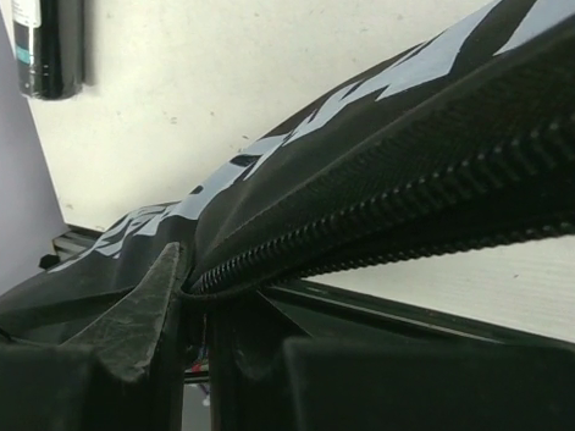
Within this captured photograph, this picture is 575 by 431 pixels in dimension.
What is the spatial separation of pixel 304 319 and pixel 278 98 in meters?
0.19

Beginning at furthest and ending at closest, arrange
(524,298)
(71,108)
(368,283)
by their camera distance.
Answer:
(71,108), (368,283), (524,298)

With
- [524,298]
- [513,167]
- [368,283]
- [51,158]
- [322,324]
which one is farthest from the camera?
[51,158]

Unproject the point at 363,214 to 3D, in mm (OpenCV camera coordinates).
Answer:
(10, 0, 78)

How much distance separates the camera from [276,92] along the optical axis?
0.39 meters

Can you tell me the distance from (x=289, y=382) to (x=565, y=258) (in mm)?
311

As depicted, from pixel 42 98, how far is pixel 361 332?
37.2 cm

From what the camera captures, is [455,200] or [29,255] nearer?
[455,200]

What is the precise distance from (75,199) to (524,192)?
65.9 cm

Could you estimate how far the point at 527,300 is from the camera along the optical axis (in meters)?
0.34

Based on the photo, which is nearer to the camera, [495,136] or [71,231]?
[495,136]

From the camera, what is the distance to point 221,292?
0.10 metres

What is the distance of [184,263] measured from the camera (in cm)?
13.0

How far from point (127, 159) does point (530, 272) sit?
38.6 cm

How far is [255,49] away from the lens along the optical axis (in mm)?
387

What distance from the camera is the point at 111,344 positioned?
0.08m

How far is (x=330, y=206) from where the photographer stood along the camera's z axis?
8.1cm

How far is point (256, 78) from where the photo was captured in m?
0.40

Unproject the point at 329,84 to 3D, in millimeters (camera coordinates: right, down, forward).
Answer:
(27, -88, 361)

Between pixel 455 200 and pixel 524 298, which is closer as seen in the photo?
pixel 455 200

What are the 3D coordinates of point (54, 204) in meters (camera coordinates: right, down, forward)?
(-0.335, -0.015, 0.723)

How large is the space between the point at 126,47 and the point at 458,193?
1.531 feet

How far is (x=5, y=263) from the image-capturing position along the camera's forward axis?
67.8cm
